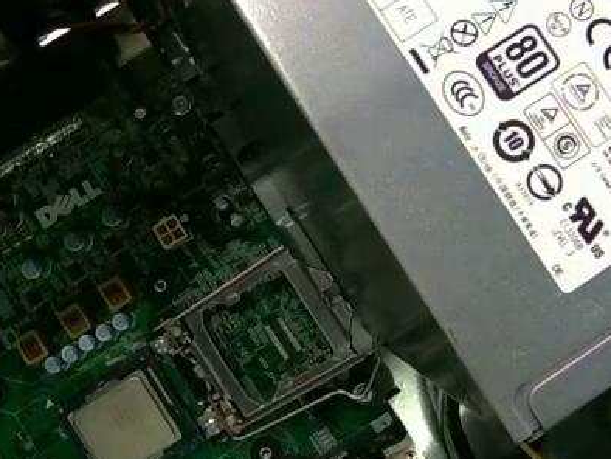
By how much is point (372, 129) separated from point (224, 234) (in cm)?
14.6

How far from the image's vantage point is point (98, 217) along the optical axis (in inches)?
9.26

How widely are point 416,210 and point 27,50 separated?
12.6 cm

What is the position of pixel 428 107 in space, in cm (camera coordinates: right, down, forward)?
(2.0, -2.0, 9.9)

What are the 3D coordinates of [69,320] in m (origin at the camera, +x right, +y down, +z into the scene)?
(-0.088, 0.034, 0.226)

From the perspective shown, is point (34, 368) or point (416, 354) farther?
point (34, 368)

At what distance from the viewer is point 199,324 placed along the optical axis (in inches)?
9.13

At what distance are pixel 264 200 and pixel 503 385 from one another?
0.516 feet

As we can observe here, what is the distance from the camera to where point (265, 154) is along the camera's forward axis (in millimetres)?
203

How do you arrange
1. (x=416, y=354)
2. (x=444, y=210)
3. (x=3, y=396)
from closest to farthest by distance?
(x=444, y=210)
(x=416, y=354)
(x=3, y=396)

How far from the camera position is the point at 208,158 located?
239mm

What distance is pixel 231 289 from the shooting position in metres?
0.236

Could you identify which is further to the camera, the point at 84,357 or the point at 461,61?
the point at 84,357

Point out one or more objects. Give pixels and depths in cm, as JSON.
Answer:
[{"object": "grey power supply", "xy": [497, 82], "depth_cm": 10.0}]

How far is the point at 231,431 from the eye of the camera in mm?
230

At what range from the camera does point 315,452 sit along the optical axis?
0.768ft

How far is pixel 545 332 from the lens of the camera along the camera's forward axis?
0.321 ft
